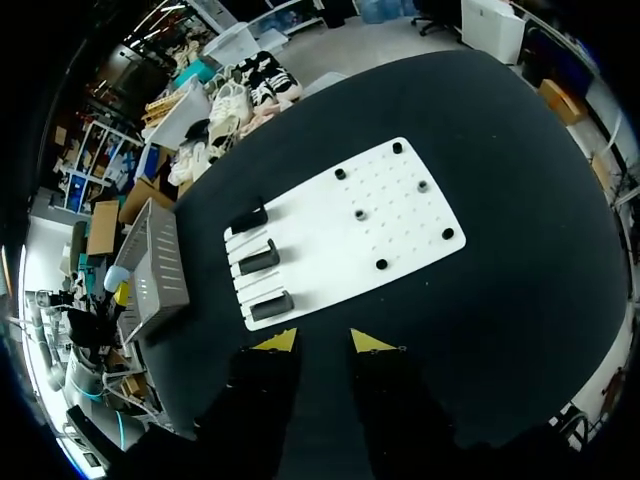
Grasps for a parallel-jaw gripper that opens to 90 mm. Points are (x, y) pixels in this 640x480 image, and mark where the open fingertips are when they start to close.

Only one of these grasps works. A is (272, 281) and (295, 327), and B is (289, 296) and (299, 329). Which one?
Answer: A

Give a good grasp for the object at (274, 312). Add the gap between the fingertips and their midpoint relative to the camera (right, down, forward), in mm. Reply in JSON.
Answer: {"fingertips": [[269, 291], [282, 323]], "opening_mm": 44, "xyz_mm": [-60, 70, 252]}

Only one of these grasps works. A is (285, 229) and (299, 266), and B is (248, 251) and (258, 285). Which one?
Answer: B

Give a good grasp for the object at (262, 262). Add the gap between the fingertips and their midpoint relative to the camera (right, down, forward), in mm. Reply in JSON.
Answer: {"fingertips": [[261, 248], [272, 277]], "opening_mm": 43, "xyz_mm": [-74, 15, 264]}

